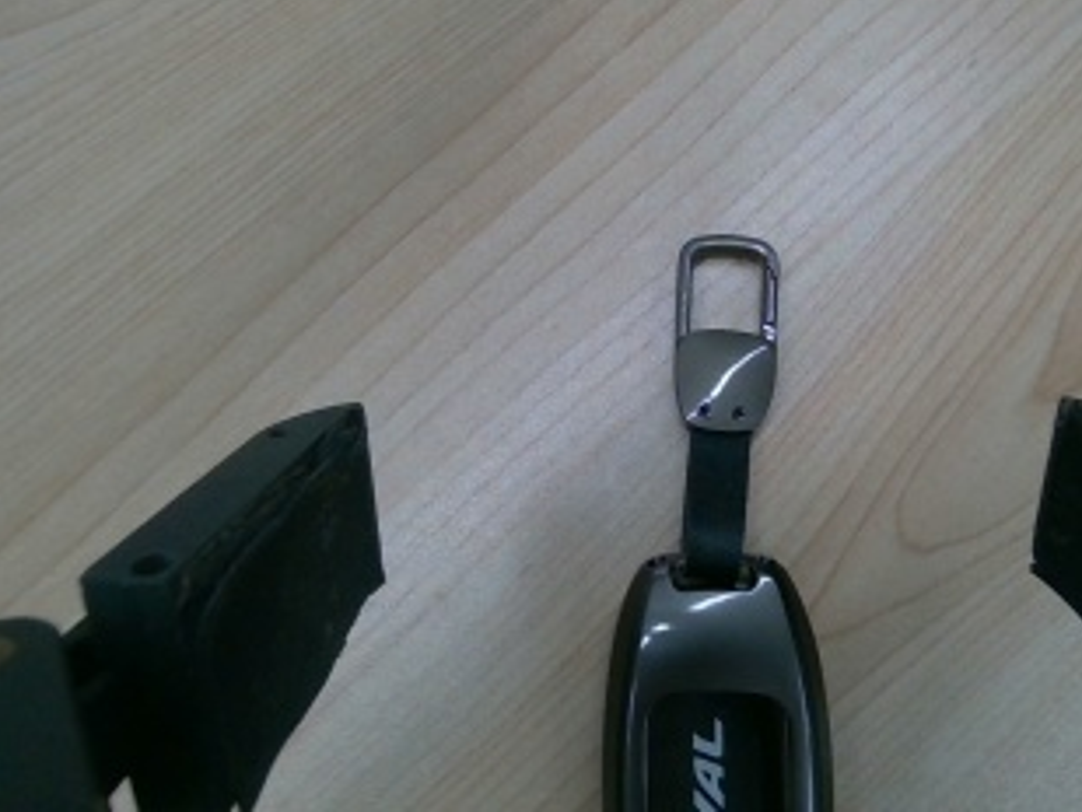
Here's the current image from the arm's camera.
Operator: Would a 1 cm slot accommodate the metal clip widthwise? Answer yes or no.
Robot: no
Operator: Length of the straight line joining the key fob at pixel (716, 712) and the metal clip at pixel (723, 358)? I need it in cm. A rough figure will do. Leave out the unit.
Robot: 7
